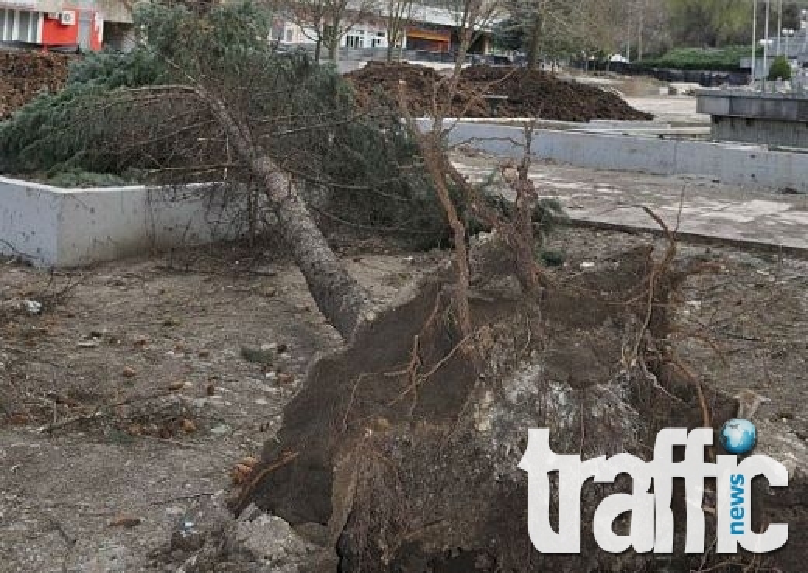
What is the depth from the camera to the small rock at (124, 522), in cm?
359.0
